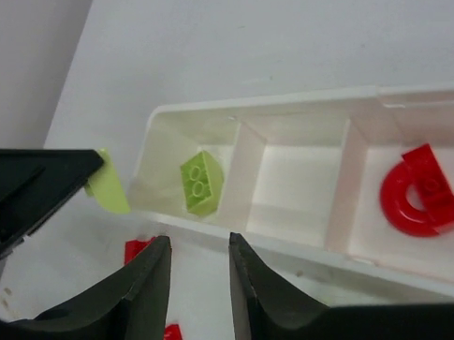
(1) If you trim the photo inward from its right edge, which gets cut off first, the yellow-green lego @ (201,170) or the small red lego @ (419,170)?
(A) the yellow-green lego
(B) the small red lego
Solution: B
(2) If this photo were mirrored horizontally, would the small red lego @ (419,170) appear to the right or left of the yellow-green lego @ (201,170)?
(A) left
(B) right
Solution: A
